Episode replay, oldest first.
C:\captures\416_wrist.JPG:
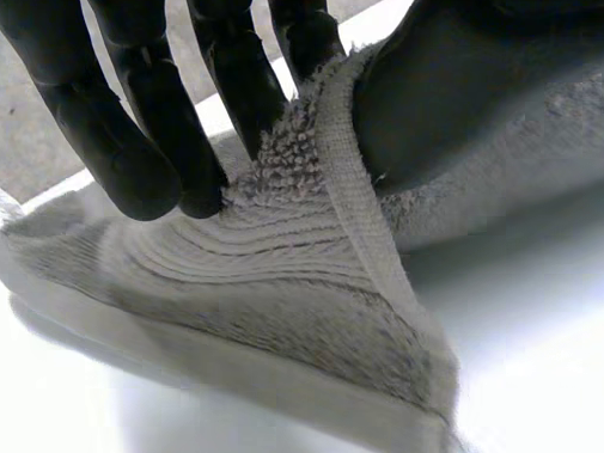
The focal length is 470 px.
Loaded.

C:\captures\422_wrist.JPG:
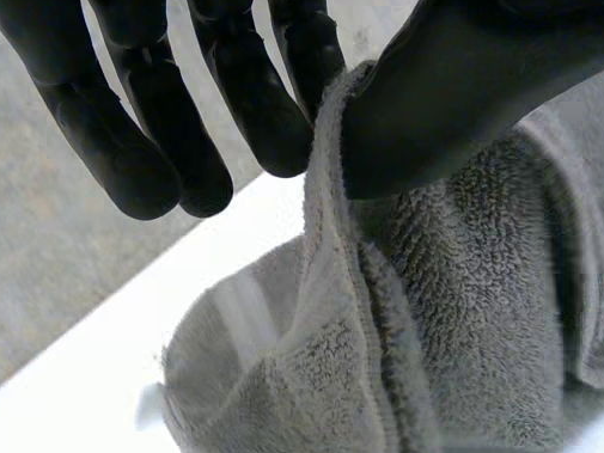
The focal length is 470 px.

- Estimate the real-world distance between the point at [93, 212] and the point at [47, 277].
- 0.10 metres
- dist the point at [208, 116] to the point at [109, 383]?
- 0.37 metres
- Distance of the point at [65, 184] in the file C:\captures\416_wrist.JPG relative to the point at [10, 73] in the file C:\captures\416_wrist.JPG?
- 0.14 metres
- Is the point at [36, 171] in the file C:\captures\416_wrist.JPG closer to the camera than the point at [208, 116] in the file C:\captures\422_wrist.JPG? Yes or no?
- yes
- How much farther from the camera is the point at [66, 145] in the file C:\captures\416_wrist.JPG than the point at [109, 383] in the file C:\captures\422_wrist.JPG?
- 0.10 metres
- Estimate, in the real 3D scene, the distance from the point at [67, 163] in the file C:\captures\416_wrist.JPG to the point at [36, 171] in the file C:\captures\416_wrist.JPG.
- 0.04 metres
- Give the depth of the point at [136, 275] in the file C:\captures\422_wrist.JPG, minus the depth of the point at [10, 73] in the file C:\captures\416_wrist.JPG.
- 0.11 metres
